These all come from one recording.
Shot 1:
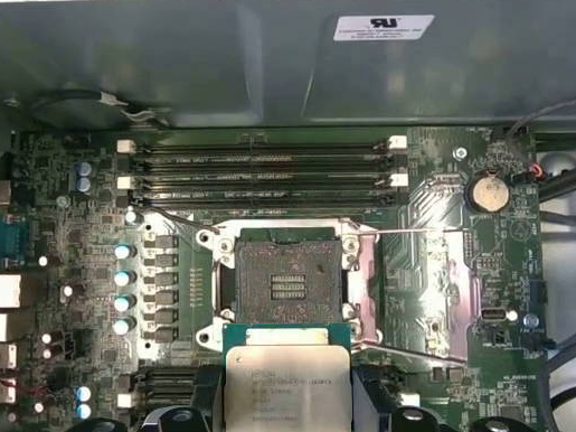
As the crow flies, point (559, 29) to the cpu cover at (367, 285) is 0.145 m.
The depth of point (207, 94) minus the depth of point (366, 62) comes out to 0.034 m.
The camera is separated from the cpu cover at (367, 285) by 0.245 m.
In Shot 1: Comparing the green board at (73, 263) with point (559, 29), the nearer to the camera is point (559, 29).
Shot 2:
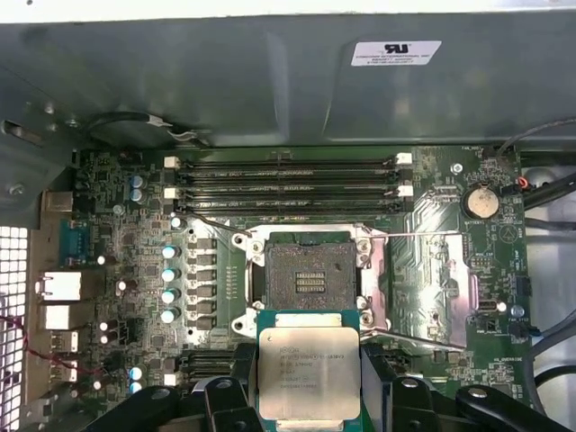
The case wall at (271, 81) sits 0.156 m from the camera.
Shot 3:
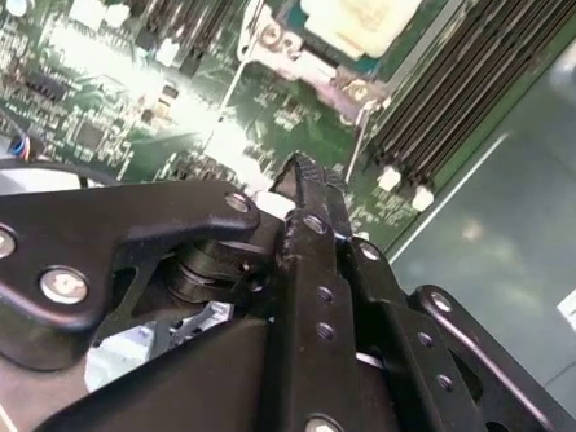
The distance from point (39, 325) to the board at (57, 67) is 0.197 m.
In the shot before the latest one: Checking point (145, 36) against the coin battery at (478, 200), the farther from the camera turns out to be the coin battery at (478, 200).
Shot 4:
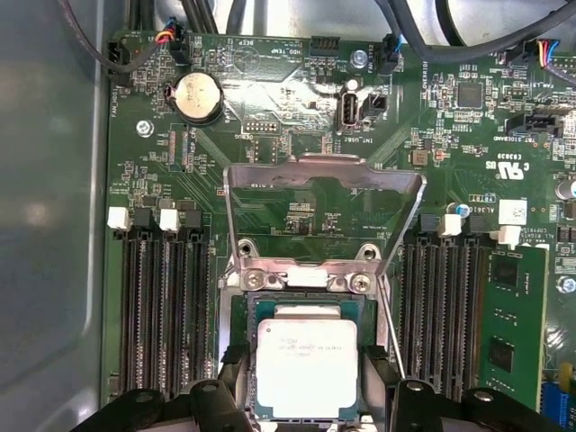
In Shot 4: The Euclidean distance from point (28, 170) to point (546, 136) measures 0.211 m.
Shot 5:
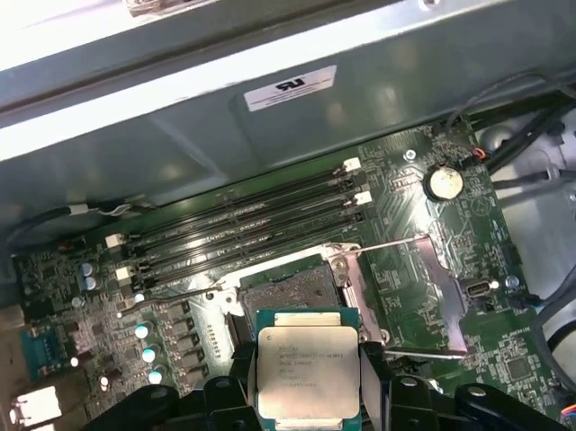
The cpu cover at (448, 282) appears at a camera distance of 0.220 m.
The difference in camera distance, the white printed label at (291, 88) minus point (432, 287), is -0.106 m.
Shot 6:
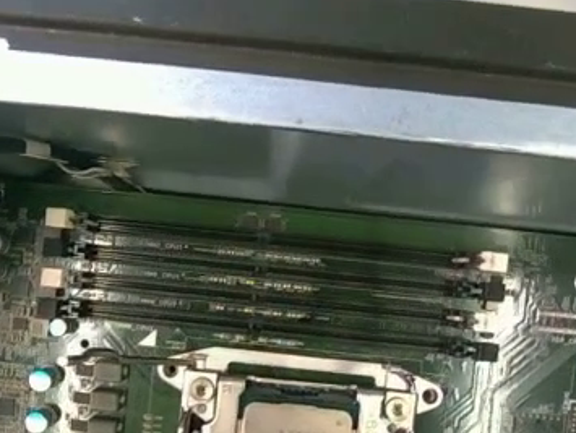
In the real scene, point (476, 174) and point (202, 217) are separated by 0.107 m, point to point.
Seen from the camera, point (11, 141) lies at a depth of 0.180 m.
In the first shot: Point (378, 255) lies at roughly 0.254 m from the camera.
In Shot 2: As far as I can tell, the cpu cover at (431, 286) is 0.233 m from the camera.
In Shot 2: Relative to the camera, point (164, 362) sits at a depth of 0.216 m.
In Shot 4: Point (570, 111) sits 0.161 m from the camera.
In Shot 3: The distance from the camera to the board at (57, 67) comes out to 0.228 m.
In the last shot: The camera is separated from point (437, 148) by 0.091 m.
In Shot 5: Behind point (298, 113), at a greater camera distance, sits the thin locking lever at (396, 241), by 0.082 m.
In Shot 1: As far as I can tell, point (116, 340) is 0.244 m from the camera.
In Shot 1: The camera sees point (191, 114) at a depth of 0.245 m.
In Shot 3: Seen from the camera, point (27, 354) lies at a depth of 0.065 m.
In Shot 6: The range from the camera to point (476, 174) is 0.156 m.
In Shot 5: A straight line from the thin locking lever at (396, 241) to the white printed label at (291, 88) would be 0.139 m long.
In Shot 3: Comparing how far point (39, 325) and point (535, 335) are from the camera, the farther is point (535, 335).
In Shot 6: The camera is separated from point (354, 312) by 0.231 m.
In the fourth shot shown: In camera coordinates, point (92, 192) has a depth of 0.152 m.
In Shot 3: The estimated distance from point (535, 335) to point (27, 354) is 0.163 m.
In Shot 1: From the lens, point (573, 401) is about 0.265 m away.
